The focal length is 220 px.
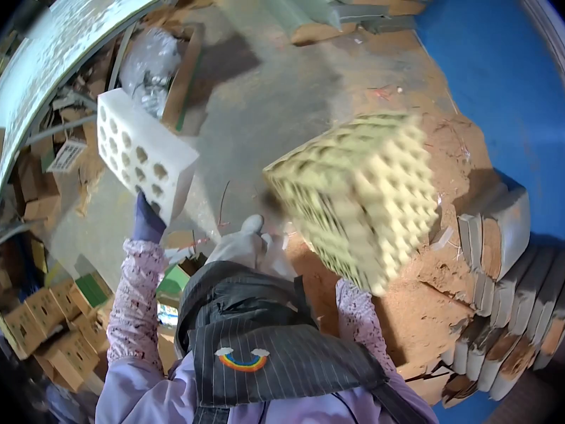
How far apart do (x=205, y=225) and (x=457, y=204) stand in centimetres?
193.2

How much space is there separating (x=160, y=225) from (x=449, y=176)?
75.30 inches

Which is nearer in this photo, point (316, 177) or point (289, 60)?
point (316, 177)

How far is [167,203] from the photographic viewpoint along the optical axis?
14.35 inches

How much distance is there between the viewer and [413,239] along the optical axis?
1.421ft

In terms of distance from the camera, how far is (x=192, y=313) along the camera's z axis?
0.399 metres

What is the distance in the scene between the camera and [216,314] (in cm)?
37.9

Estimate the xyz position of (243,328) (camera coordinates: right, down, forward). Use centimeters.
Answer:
(-6.8, 20.1, 33.2)

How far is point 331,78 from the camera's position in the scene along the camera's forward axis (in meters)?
1.247

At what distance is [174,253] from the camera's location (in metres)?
1.175

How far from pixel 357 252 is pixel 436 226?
1.604m

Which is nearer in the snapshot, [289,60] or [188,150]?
[188,150]

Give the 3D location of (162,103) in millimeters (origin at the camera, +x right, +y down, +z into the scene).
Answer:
(-599, -534, 856)

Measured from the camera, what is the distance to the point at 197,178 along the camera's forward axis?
48.53 inches

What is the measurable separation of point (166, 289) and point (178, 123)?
943mm

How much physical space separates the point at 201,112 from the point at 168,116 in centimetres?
27.5

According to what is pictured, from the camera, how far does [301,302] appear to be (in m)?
0.477

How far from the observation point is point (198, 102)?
117.3 centimetres

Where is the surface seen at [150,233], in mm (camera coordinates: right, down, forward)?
(-258, 42, 364)

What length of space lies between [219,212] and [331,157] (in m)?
1.046

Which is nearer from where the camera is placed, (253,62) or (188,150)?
(188,150)
